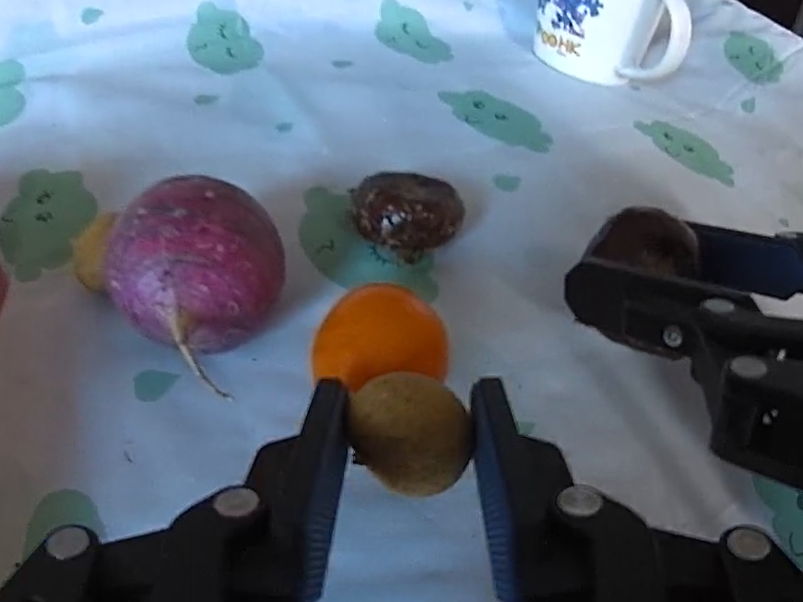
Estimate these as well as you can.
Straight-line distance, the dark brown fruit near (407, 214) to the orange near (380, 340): 62 mm.
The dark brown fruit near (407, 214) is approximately 39 mm in width.
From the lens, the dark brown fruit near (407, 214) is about 188 mm away.
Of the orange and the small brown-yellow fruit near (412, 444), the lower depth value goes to the small brown-yellow fruit.
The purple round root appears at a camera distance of 133 mm.
